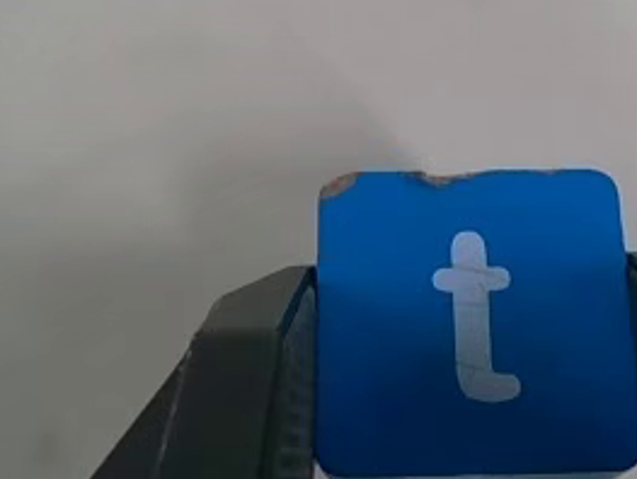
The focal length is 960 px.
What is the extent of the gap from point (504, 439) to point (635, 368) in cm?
1.4

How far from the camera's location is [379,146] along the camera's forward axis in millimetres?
128

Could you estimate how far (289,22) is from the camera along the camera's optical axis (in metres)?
0.14

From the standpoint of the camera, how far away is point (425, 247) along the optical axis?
0.10 metres

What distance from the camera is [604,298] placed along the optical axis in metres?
0.09

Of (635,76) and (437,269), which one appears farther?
(635,76)

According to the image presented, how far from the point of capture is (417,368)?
0.09 meters

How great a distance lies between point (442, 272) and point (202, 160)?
0.144 ft

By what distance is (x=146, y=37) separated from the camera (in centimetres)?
13.4

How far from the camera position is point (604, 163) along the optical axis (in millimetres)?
128

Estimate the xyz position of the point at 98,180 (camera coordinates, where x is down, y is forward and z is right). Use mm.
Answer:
(-8, 126, -28)

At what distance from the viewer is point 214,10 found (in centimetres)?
13.6

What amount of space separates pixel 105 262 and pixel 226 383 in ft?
0.17

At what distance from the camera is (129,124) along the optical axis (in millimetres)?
129

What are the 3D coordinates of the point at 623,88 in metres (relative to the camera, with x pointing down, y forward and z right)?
(-0.022, 0.132, 0.043)

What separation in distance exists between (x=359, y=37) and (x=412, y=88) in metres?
0.01

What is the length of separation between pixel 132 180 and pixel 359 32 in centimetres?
3.8

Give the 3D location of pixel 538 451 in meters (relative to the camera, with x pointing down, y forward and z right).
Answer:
(0.020, 0.088, 0.021)

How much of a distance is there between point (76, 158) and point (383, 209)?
49 millimetres
